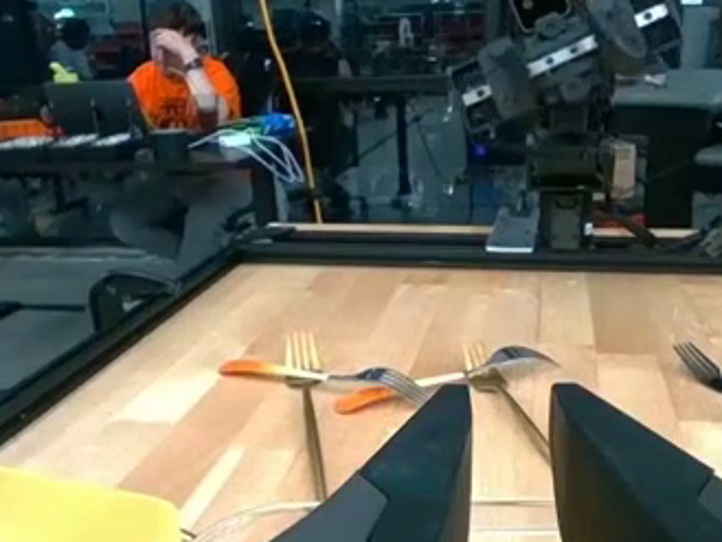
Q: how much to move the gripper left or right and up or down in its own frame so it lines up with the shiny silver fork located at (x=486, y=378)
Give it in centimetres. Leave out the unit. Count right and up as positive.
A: 2.1, -18.4
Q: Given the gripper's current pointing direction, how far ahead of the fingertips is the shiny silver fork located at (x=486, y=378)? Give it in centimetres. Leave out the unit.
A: 37.0
